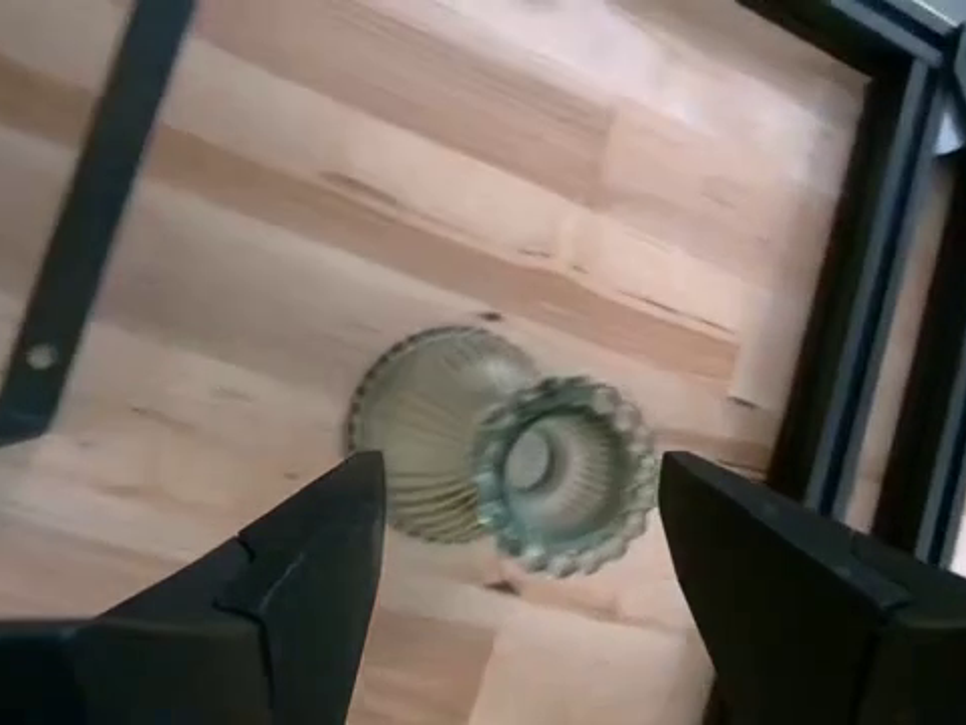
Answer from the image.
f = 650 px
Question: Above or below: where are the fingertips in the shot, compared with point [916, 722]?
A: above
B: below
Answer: A

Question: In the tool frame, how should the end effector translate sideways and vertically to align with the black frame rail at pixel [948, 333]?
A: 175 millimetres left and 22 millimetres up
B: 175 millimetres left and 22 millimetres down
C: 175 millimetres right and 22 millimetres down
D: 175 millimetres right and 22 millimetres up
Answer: C

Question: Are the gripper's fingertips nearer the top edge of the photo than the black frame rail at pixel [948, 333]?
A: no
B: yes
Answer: A

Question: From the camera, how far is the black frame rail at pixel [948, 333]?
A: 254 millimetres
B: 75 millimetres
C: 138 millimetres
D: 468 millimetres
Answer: A

